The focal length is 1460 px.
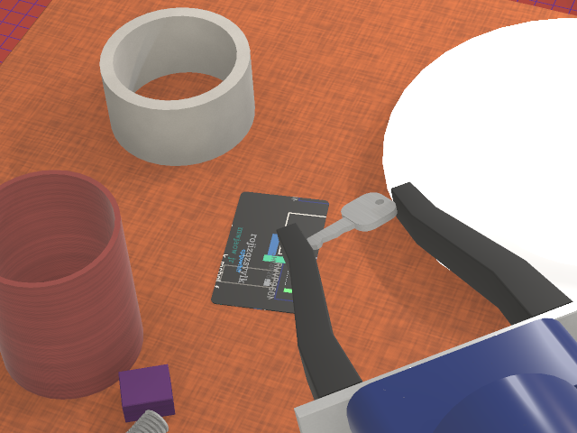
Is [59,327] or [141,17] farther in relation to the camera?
[141,17]

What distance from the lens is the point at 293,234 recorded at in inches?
24.32

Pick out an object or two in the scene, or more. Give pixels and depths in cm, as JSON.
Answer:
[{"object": "card", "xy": [260, 253], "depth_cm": 84.6}]

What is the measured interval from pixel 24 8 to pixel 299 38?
1567mm

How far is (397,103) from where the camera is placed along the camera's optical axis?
0.893 meters

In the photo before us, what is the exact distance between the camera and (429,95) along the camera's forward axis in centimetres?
90.2

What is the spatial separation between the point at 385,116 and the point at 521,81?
0.089m

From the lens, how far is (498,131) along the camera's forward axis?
898 millimetres

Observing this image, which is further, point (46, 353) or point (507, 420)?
point (46, 353)

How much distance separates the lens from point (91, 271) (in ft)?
2.367

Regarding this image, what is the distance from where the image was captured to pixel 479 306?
0.815 metres

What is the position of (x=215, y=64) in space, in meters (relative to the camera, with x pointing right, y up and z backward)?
(-0.047, 0.098, -0.938)

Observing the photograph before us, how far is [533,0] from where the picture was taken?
7.895 ft

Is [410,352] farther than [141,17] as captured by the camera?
No

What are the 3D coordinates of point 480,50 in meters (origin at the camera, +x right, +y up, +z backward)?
(0.122, 0.105, -0.925)

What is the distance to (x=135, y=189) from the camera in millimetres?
885

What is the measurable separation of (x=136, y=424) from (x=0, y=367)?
100 mm

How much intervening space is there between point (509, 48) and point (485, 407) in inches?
19.34
